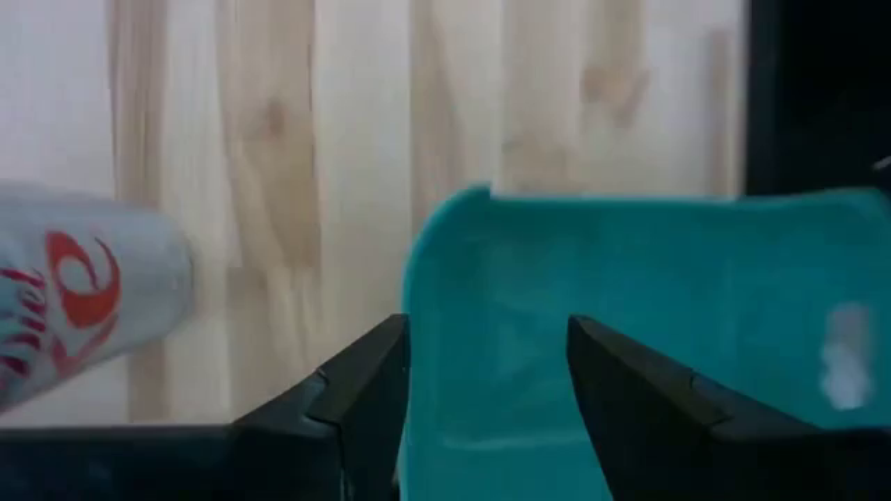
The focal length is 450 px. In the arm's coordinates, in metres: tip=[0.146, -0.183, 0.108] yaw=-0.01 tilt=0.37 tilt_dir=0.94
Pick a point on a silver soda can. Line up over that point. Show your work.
Silver soda can: pixel (93, 252)
Going straight down, the gripper lands at: (419, 282)
Gap right in the picture ≈ -0.111 m
Gap up in the picture ≈ 0.019 m
Picture right, in the arm's axes = (cos(yaw), sin(yaw)) = (cos(-0.01), sin(-0.01)) = (1.000, -0.010)
Picture up, in the arm's axes = (-sin(yaw), cos(yaw)) = (0.010, 1.000)
Move = gap right · picture right + gap up · picture up = -0.111 · (1.000, -0.010) + 0.019 · (0.010, 1.000) = (-0.111, 0.020) m
Goal = tip + move = (0.146, -0.183) + (-0.111, 0.020) = (0.035, -0.163) m
Length of the move = √((-0.111)² + 0.020²) = 0.113 m
Lined up already (within 0.02 m)? 0.113 ≥ 0.02, so no
